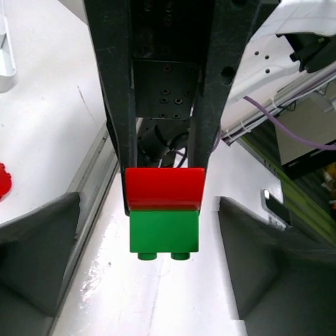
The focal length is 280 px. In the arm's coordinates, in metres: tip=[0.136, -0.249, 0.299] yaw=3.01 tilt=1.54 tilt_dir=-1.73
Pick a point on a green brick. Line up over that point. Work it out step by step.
Green brick: pixel (164, 233)
Where the gripper would land: (8, 295)
Gap right in the image ≈ -0.005 m, after correcting for the viewing angle (in raw pixels, the point is right of the landing spot)
Gap up in the image ≈ -0.027 m, after correcting for the viewing angle (in raw pixels, the point is above the landing spot)
Image right, in the arm's axes = (cos(yaw), sin(yaw)) = (cos(3.01), sin(3.01)) = (-0.991, 0.131)
Image up, in the arm's axes = (-sin(yaw), cos(yaw)) = (-0.131, -0.991)
Move = gap right × image right + gap up × image up = -0.005 × (-0.991, 0.131) + (-0.027) × (-0.131, -0.991) = (0.008, 0.026) m
Target = tip + move = (0.136, -0.249) + (0.008, 0.026) = (0.144, -0.223) m
Length of the move = √(0.008² + 0.026²) = 0.027 m
Lined up before moving (within 0.02 m)? 0.027 ≥ 0.02, so no
